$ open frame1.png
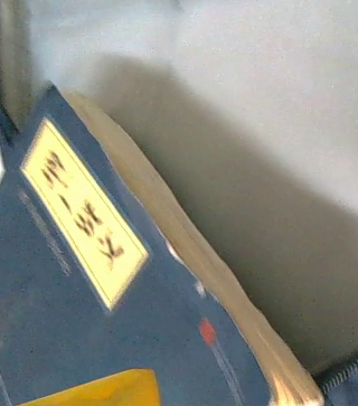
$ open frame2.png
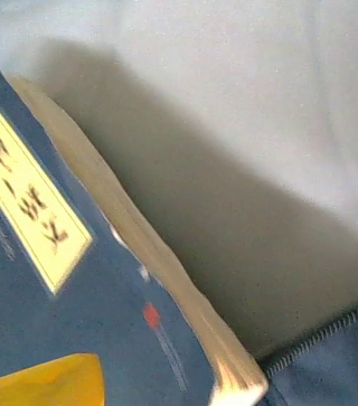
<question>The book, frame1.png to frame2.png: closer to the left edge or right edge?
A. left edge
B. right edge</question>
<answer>A</answer>
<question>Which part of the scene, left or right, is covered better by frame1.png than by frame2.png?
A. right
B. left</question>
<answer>B</answer>
